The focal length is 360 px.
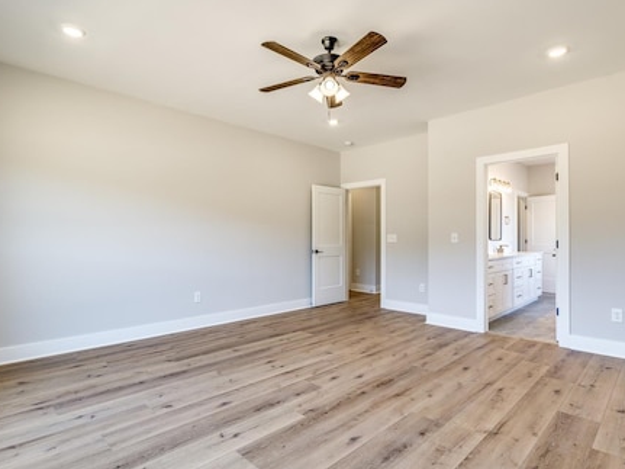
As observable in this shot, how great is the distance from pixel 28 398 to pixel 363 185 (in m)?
5.02

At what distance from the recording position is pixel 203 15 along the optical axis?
2.56 metres

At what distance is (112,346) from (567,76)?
520cm

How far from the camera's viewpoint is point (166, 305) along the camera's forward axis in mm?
4289

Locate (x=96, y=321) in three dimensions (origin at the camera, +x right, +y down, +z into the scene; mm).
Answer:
(-2216, 906, 3796)

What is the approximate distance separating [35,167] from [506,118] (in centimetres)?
481

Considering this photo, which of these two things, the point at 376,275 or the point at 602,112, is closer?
the point at 602,112

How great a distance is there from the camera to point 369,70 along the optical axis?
3275 mm

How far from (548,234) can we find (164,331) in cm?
680

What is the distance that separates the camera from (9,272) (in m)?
3.34

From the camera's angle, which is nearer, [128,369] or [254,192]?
[128,369]

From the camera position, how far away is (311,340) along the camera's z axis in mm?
3967

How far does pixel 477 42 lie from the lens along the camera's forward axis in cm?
279

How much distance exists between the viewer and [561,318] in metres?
3.55

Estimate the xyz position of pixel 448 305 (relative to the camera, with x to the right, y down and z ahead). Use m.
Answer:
(1.75, 0.91, 4.47)

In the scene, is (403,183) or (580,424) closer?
(580,424)

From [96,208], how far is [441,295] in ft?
13.4

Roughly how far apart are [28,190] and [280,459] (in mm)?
3324

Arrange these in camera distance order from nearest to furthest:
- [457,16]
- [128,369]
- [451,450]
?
[451,450] < [457,16] < [128,369]

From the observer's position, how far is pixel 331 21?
2.56 meters

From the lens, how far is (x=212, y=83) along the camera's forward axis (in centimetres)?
364

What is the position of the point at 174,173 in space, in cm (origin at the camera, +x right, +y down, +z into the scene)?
(-162, -72, 439)

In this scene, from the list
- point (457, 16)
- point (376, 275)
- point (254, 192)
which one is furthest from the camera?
point (376, 275)
